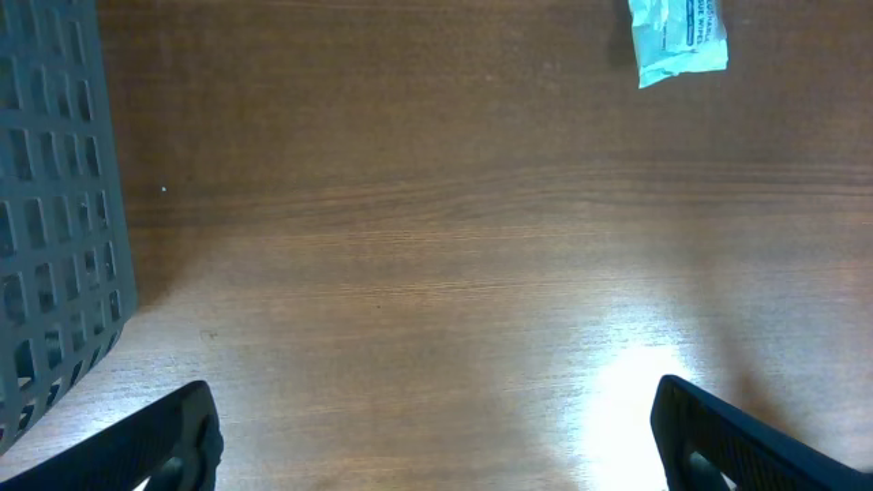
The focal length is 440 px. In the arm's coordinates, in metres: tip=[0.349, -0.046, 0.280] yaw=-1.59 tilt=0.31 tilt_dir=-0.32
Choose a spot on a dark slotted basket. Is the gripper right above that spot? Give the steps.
Dark slotted basket: at (64, 246)
Going straight down, the gripper lands at: (405, 232)
Gap right in the picture ≈ -0.216 m
Gap up in the picture ≈ 0.003 m
Picture right, in the arm's axes = (cos(yaw), sin(yaw)) = (cos(-1.59), sin(-1.59)) = (-0.019, -1.000)
Picture up, in the arm's axes = (-sin(yaw), cos(yaw)) = (1.000, -0.019)
Move = gap right × picture right + gap up × picture up = -0.216 × (-0.019, -1.000) + 0.003 × (1.000, -0.019) = (0.007, 0.216) m
Goal = tip + move = (0.349, -0.046) + (0.007, 0.216) = (0.356, 0.170) m
Length of the move = √(0.007² + 0.216²) = 0.216 m
Lined up (within 0.02 m)? 0.216 ≥ 0.02, so no
